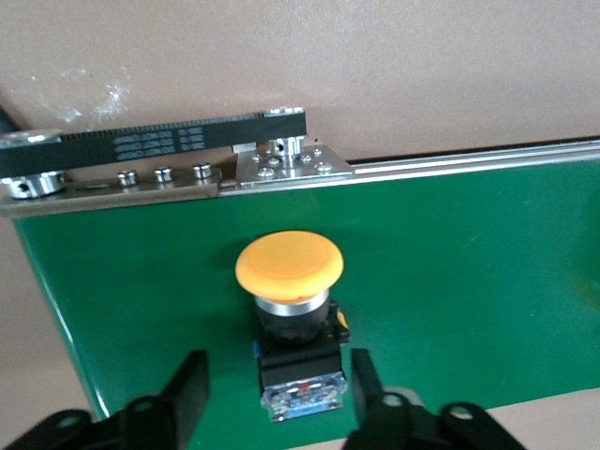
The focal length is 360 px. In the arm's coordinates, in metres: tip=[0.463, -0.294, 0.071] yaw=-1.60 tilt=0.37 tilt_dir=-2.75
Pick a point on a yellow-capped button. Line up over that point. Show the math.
Yellow-capped button: at (291, 309)
Going straight down, the gripper lands at: (280, 366)
Error right in the picture ≈ 0.005 m
Error up in the picture ≈ 0.040 m
Picture right, in the arm's axes = (cos(yaw), sin(yaw)) = (cos(-1.60), sin(-1.60)) = (-0.029, -1.000)
Picture up, in the arm's axes = (-sin(yaw), cos(yaw)) = (1.000, -0.029)
Move = error right * picture right + error up * picture up = 0.005 * (-0.029, -1.000) + 0.040 * (1.000, -0.029) = (0.040, -0.006) m
Goal = tip + move = (0.463, -0.294) + (0.040, -0.006) = (0.503, -0.300) m
Distance to move = sqrt(0.040^2 + (-0.006)^2) = 0.040 m
Lined up already (within 0.02 m)? 0.040 >= 0.02, so no
